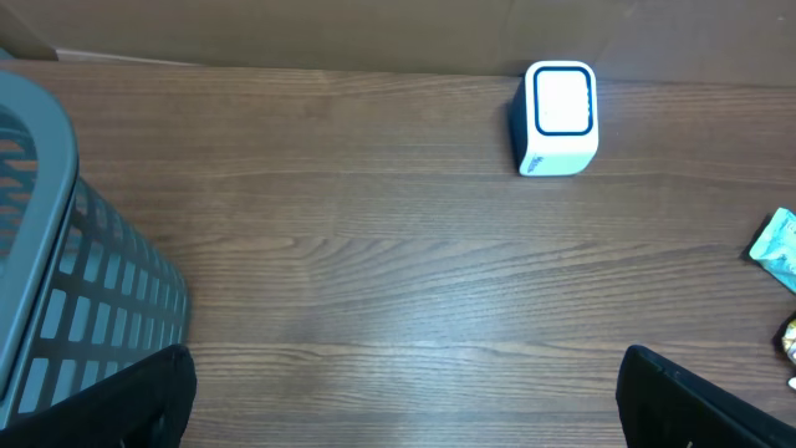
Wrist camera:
Q1. left or right for the grey basket @ (95, 303)
Tell me briefly.
A1. To line up with the grey basket @ (95, 303), the gripper must shift left.

Q2. Going 9 in along the direction the fingers point: short of the grey basket @ (95, 303) still? Return a boolean.
A2. false

